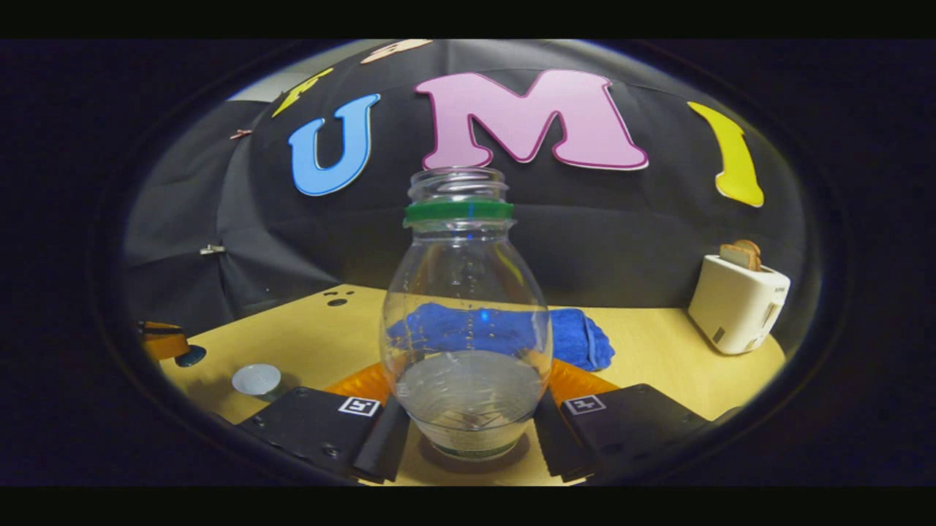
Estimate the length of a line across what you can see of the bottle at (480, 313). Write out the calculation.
True size: about 6.4 cm
Opposite edges: (382, 316), (548, 312)
Size in pixels = sqrt((548 - 382)^2 + (316 - 312)^2) = 166 px
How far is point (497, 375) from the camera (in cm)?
7.6
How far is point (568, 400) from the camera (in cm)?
7.5
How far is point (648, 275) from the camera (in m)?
0.352
